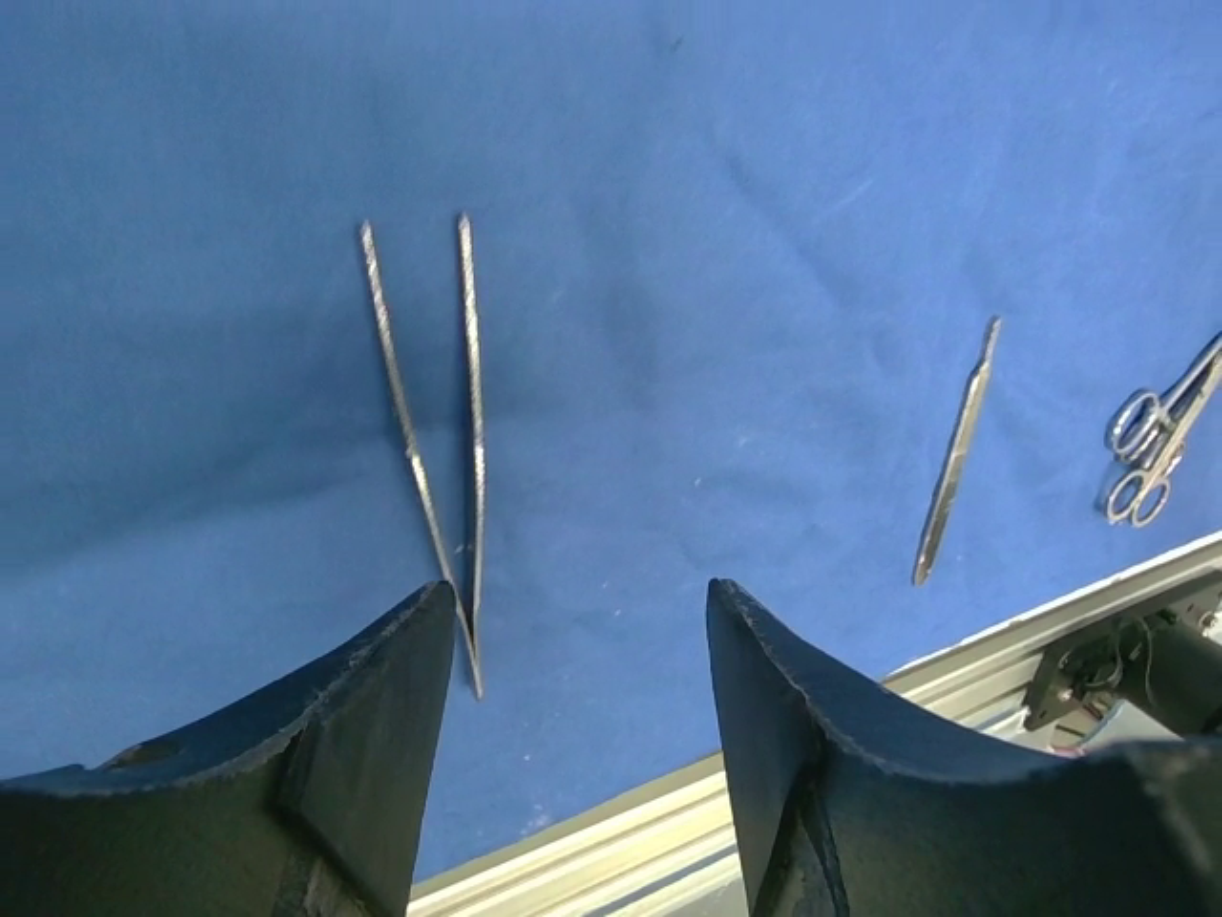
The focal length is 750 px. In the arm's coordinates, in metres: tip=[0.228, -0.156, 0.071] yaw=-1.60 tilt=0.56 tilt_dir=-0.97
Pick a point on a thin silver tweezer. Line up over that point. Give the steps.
Thin silver tweezer: pixel (478, 677)
Spot straight below the gripper: (490, 463)
Gap right in the image ≈ -0.010 m
Gap up in the image ≈ -0.070 m
Image right, in the arm's axes = (cos(yaw), sin(yaw)) = (cos(-1.60), sin(-1.60)) = (-0.029, -1.000)
Image up, in the arm's axes = (-sin(yaw), cos(yaw)) = (1.000, -0.029)
Move = gap right * image right + gap up * image up = -0.010 * (-0.029, -1.000) + (-0.070) * (1.000, -0.029) = (-0.070, 0.012) m
Target = tip + move = (0.228, -0.156) + (-0.070, 0.012) = (0.158, -0.144) m
Length of the move = sqrt((-0.070)^2 + 0.012^2) = 0.071 m
Lined up before the move (within 0.02 m)? 0.071 >= 0.02, so no
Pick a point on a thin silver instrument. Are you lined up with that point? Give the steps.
Thin silver instrument: pixel (974, 396)
Spot straight below the gripper: (490, 463)
Gap right in the image ≈ 0.188 m
Gap up in the image ≈ -0.021 m, after correcting for the viewing angle (in raw pixels, the point is above the landing spot)
Image right, in the arm's axes = (cos(yaw), sin(yaw)) = (cos(-1.60), sin(-1.60)) = (-0.029, -1.000)
Image up, in the arm's axes = (-sin(yaw), cos(yaw)) = (1.000, -0.029)
Move = gap right * image right + gap up * image up = 0.188 * (-0.029, -1.000) + (-0.021) * (1.000, -0.029) = (-0.026, -0.187) m
Target = tip + move = (0.228, -0.156) + (-0.026, -0.187) = (0.202, -0.343) m
Length of the move = sqrt((-0.026)^2 + (-0.187)^2) = 0.189 m
Lined up (within 0.02 m)? 0.189 >= 0.02, so no
